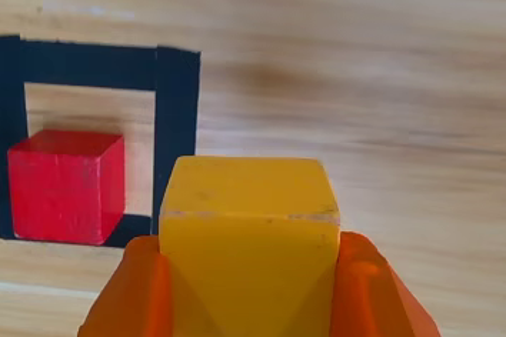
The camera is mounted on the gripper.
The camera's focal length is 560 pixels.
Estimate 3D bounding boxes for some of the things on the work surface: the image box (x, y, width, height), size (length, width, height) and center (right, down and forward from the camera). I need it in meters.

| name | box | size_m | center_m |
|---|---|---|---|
| red cube | [9, 130, 115, 116] | [0.043, 0.042, 0.042] | [-0.081, 0.005, 0.253] |

